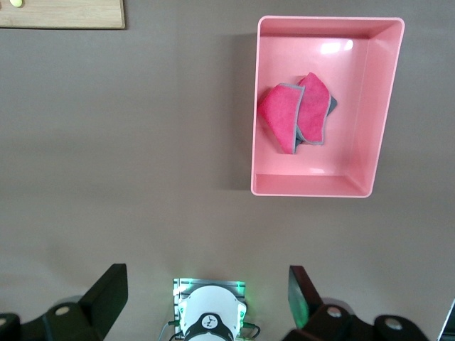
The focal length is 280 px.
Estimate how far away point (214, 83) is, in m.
0.58
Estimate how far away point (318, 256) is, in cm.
71.1
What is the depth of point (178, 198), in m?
0.67
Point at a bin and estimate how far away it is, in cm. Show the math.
Position in the image: (384, 106)
Opposite edges: (325, 197), (329, 17)
Apparent span = sqrt((329 - 325)^2 + (197 - 17)^2) = 180 px
Real span: about 32.5 cm
Depth = focal length * real span / apparent span = 280 * 32.5 / 180 = 50.6 cm
